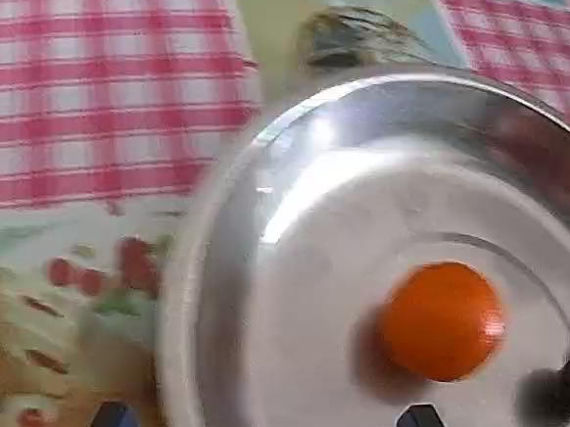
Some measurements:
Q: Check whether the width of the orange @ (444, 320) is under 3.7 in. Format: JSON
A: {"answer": true}
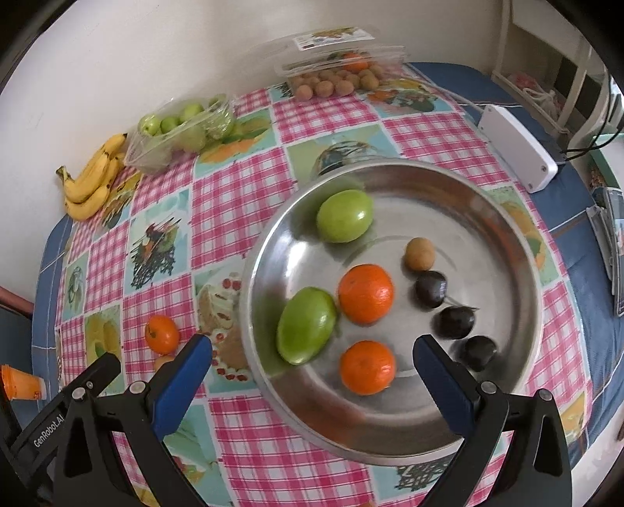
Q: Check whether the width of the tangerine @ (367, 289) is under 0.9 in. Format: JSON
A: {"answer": false}
